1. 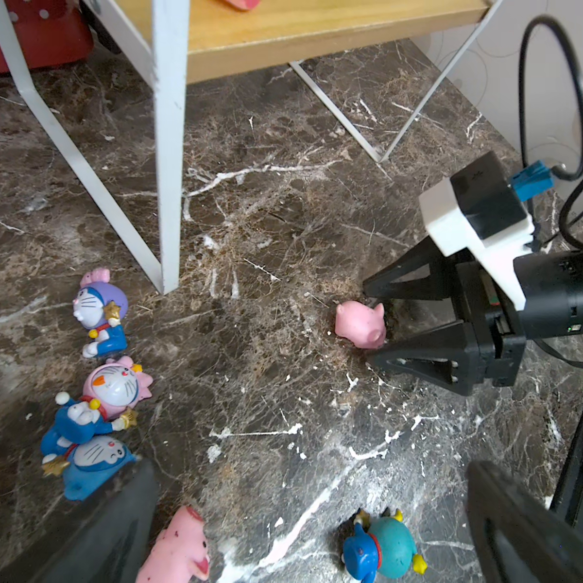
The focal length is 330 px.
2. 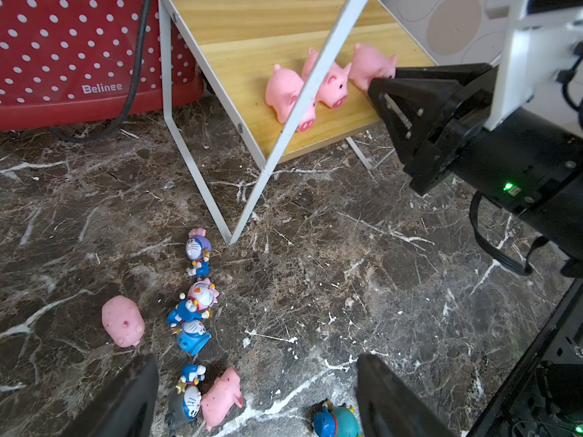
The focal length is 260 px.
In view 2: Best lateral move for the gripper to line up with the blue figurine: left.
